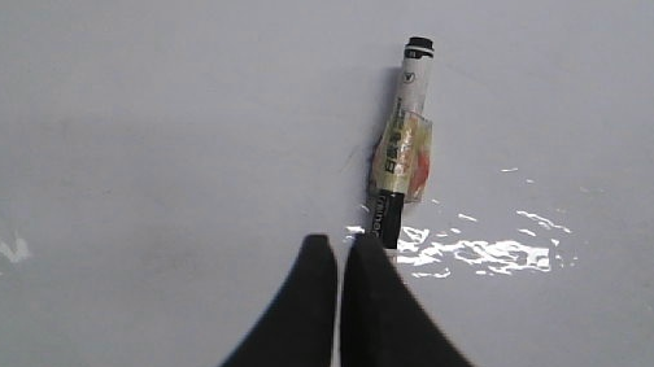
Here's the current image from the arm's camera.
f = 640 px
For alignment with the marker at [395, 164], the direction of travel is right.
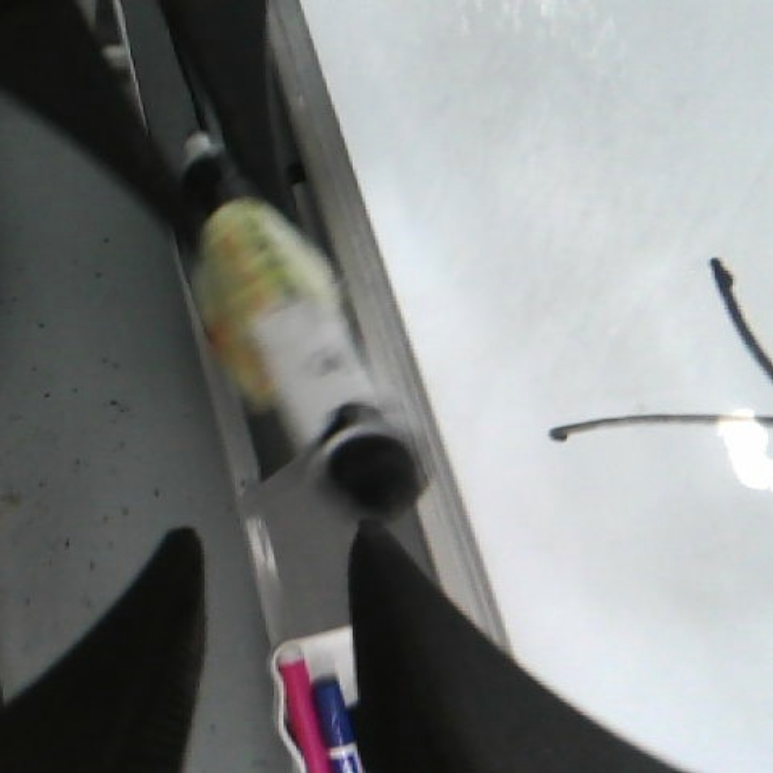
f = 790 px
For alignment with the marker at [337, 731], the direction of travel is right.
